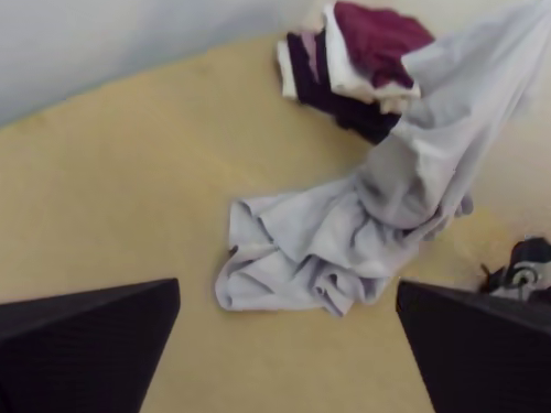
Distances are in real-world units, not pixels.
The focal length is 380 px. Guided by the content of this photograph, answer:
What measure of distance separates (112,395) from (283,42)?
0.739 meters

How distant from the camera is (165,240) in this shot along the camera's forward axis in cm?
41.6

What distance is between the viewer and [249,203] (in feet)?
1.595

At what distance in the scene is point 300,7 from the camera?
3.174ft

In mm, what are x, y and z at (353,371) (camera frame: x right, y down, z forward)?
(89, 193, 407)

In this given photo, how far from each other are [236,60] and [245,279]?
45.3 cm

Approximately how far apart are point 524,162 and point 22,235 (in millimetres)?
1496

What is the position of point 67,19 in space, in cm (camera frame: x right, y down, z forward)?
(-29.0, -25.6, 42.3)

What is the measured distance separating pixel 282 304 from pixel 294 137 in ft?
0.978

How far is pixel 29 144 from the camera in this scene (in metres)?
0.408

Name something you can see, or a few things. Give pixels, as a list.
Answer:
- t-shirt (413, 187)

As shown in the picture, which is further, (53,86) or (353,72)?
(353,72)

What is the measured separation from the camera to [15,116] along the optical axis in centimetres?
45.3

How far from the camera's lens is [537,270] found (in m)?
0.439

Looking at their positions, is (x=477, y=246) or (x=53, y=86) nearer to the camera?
(x=53, y=86)

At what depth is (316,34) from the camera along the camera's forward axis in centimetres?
67.7

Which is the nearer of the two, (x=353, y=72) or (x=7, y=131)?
(x=7, y=131)

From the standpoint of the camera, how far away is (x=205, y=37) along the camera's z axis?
0.741m
